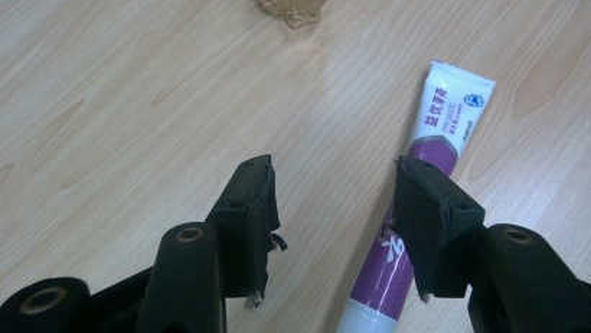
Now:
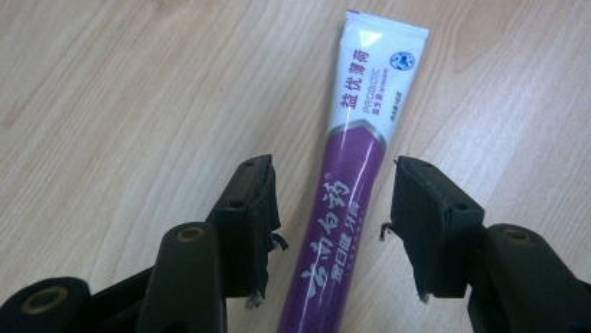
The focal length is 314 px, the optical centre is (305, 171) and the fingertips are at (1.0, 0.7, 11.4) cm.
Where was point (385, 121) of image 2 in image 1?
[459, 140]
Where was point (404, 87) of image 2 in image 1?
[474, 118]
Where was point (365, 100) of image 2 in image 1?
[444, 122]
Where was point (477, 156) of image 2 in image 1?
[530, 183]
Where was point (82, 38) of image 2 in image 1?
[223, 53]
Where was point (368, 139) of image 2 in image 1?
[445, 149]
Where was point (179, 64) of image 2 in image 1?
[294, 80]
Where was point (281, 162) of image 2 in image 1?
[365, 164]
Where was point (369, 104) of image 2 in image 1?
[447, 126]
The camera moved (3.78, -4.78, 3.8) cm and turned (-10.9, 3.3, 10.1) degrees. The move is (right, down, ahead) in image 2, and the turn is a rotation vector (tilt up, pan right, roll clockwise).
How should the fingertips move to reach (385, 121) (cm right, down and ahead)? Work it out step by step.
Same point in image 1: (459, 140)
Lens distortion: small
Without the rotation = (459, 140) rotated by (10.9, -3.3, -10.1) degrees = (430, 54)
Parallax in y = 54 − 121 = -67 px
Pixels from centre = 54 − 171 = -117 px
Depth = (focal length × move down − pixels from centre × move ahead) / parallax = (314 × (-4.78) − (-117) × 3.8) / (-67) = (-1500.92 − (-444.6)) / (-67) = -1056.32 / (-67) = 15.8 cm
Right of the camera = (x − centre x) × depth / focal length = (385 − 305) × 15.8 / 314 = 4.0 cm
Down from the camera = (y − centre y) × depth / focal length = (121 − 171) × 15.8 / 314 = -2.5 cm
From the fingertips = (right, down, depth) − fingertips = (4.0, -2.5, 15.8) − (1.0, 0.7, 11.4) = (3.0, -3.2, 4.4) cm
Between the fingers? no
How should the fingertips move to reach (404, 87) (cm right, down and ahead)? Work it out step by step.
Same point in image 1: (474, 118)
Lens distortion: small
Without the rotation = (474, 118) rotated by (10.9, -3.3, -10.1) degrees = (443, 28)
Parallax in y = 28 − 87 = -59 px
Pixels from centre = 28 − 171 = -143 px
Depth = (focal length × move down − pixels from centre × move ahead) / parallax = (314 × (-4.78) − (-143) × 3.8) / (-59) = (-1500.92 − (-543.4)) / (-59) = -957.52 / (-59) = 16.2 cm
Right of the camera = (x − centre x) × depth / focal length = (404 − 305) × 16.2 / 314 = 5.1 cm
Down from the camera = (y − centre y) × depth / focal length = (87 − 171) × 16.2 / 314 = -4.3 cm
From the fingertips = (right, down, depth) − fingertips = (5.1, -4.3, 16.2) − (1.0, 0.7, 11.4) = (4.1, -5.0, 4.8) cm
Between the fingers? no
